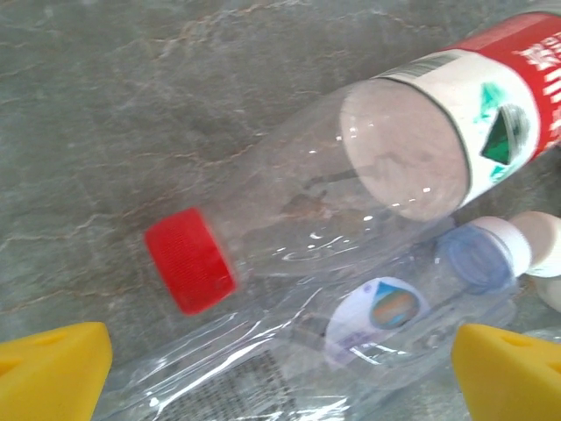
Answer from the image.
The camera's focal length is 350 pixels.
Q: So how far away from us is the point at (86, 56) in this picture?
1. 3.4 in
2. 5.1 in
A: 2
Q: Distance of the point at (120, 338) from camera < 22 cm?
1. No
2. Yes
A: 2
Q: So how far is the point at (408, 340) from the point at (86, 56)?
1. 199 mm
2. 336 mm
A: 1
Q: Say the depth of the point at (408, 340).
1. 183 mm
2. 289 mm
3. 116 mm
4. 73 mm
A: 1
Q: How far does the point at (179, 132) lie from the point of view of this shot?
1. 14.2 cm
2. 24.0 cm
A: 1
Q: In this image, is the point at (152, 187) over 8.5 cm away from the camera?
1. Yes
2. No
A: 1
